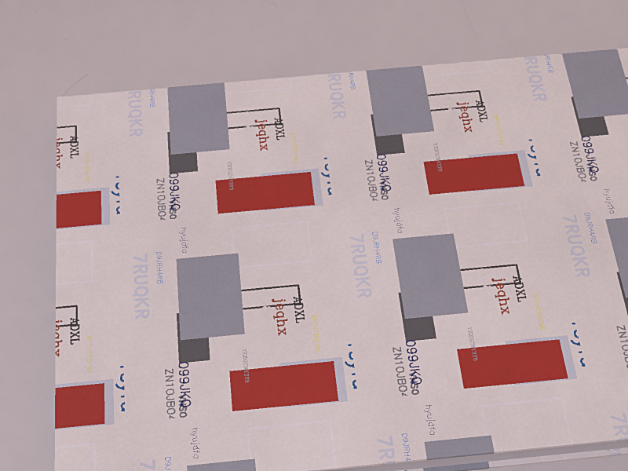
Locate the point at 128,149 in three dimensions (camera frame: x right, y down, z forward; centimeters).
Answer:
(-5.2, -2.4, 34.3)

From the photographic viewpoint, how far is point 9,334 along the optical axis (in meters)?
0.33

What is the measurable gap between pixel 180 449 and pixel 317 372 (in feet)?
0.13

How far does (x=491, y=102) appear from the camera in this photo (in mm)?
351

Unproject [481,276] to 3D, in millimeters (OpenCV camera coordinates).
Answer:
(44, 11, 322)

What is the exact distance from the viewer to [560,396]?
304 millimetres

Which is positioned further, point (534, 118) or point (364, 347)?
point (534, 118)

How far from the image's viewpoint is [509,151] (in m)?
0.34

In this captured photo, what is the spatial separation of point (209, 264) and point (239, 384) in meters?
0.04

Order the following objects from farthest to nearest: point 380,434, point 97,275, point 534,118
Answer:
point 534,118 → point 97,275 → point 380,434

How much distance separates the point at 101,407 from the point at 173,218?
5.6 centimetres

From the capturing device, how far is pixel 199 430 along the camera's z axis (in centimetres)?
30.1

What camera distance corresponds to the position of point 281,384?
0.31m

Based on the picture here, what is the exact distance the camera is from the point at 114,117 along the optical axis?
13.75 inches

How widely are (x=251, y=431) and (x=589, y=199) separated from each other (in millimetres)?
111

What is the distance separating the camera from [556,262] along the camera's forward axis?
324 millimetres

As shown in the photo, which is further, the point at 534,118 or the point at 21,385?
the point at 534,118

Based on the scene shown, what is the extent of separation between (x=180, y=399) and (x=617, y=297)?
0.12m

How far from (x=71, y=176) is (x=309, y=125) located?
2.65 inches

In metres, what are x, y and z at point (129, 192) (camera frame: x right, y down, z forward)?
(-0.050, -0.012, 0.336)

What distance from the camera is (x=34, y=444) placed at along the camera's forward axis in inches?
12.25

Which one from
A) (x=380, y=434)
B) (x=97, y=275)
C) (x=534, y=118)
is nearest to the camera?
(x=380, y=434)
